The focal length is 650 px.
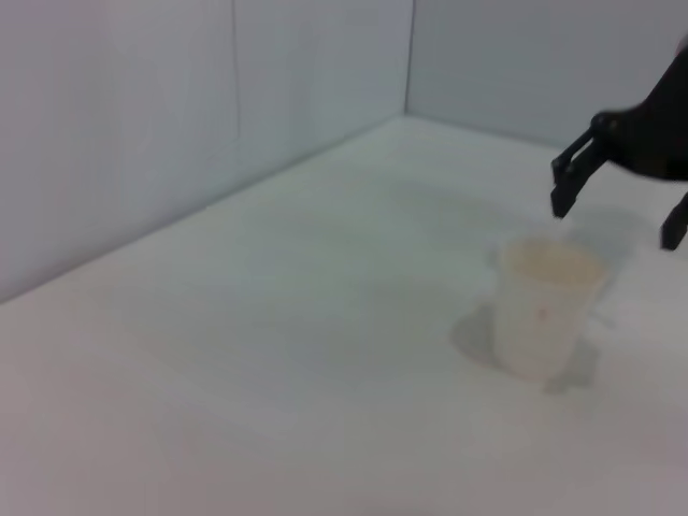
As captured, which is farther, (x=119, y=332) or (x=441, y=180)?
(x=441, y=180)

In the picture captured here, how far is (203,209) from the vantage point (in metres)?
0.69

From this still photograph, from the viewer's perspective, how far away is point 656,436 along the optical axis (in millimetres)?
424

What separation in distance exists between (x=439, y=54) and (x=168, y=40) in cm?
49.6

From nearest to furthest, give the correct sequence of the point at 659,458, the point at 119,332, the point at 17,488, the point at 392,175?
the point at 17,488 < the point at 659,458 < the point at 119,332 < the point at 392,175

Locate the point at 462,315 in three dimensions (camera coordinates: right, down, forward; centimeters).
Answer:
(10.2, 4.4, 53.2)

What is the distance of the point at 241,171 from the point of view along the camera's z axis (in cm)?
73.1

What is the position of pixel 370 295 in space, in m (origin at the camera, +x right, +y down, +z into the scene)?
(0.028, 0.029, 0.550)

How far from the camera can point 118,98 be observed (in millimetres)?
563

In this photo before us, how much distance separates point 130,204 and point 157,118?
0.08 m

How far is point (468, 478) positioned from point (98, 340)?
0.27m

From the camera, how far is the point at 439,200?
2.421ft

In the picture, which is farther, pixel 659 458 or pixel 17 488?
pixel 659 458

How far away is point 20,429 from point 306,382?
0.575ft

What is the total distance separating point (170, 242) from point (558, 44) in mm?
585

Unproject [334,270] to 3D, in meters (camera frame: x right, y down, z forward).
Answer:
(-0.002, 0.009, 0.582)

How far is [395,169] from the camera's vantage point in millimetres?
817

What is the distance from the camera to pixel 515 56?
910 millimetres

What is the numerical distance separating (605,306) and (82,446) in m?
0.42

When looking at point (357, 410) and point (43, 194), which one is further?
point (43, 194)

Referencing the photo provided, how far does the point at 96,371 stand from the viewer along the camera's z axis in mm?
440

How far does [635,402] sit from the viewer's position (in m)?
0.45

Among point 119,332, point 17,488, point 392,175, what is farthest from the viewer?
point 392,175
